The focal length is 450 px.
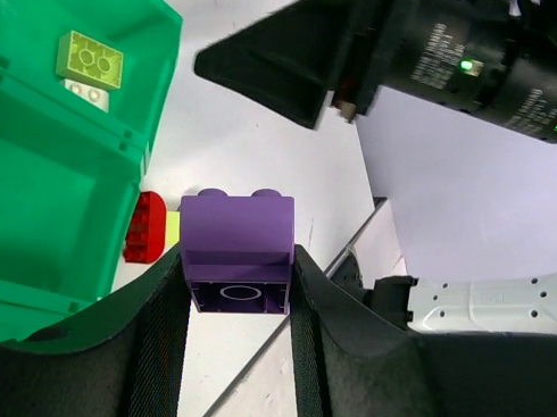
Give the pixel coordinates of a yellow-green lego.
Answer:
[90,59]

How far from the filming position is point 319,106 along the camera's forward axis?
0.747 ft

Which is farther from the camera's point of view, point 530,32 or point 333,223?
point 333,223

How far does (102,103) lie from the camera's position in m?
0.356

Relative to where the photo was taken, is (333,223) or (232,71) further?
(333,223)

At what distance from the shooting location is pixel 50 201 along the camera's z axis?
0.335 metres

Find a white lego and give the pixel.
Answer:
(86,93)

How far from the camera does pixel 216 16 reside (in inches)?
19.77

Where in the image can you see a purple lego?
(238, 250)

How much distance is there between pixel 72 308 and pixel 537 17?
0.968ft

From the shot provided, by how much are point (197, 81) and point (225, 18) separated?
0.098m

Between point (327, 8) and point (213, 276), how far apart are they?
15.0 centimetres

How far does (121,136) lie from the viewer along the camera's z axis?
300 mm

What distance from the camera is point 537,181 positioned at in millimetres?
729

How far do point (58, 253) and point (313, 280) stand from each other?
0.292 m

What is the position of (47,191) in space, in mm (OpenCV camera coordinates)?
(-178, -13, 332)

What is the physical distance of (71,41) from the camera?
32.8 cm

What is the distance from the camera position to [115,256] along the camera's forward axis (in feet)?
1.097

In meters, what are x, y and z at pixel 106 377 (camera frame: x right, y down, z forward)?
(-0.025, 0.025, 0.064)

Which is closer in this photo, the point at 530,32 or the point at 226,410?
the point at 530,32
